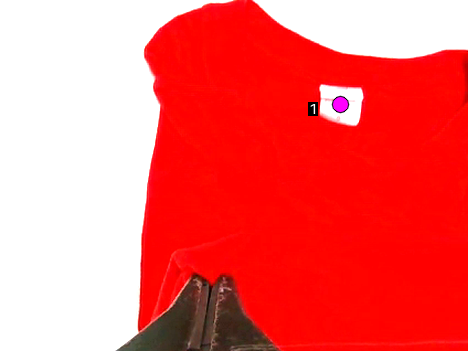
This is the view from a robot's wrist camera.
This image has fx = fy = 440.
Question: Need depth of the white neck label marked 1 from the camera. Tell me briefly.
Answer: It's roughly 28 centimeters from the lens.

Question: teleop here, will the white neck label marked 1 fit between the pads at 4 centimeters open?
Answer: Yes.

